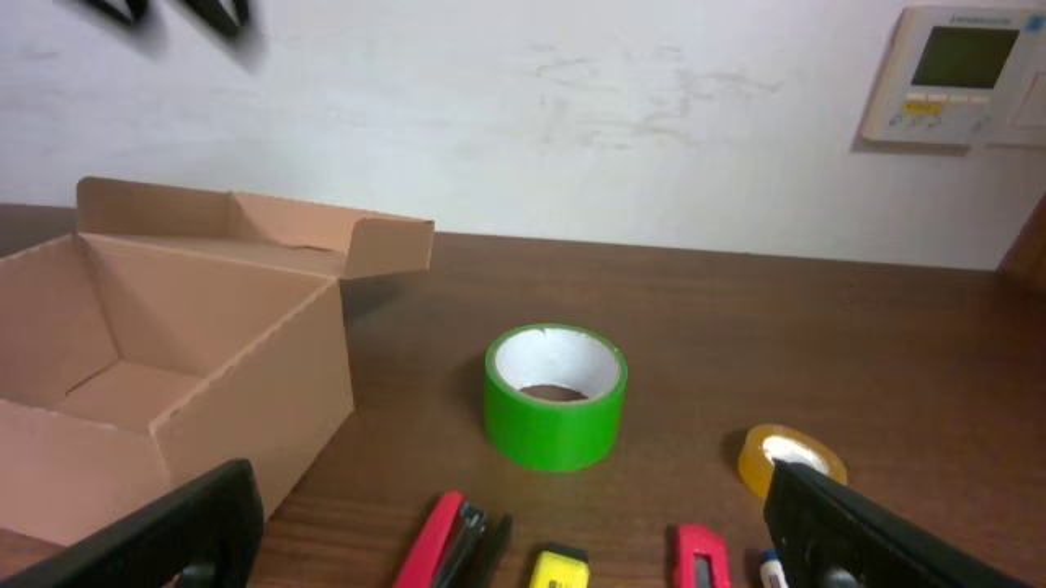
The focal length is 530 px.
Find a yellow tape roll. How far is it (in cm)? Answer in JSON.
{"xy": [775, 441], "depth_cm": 32.6}
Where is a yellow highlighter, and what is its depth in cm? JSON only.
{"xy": [558, 554], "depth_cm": 25.6}
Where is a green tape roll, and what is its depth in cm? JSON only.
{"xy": [553, 435], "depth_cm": 30.3}
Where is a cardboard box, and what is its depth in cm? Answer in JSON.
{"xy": [175, 360], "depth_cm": 37.7}
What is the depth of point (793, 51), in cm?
52.4
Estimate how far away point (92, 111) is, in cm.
58.8
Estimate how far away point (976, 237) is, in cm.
60.6
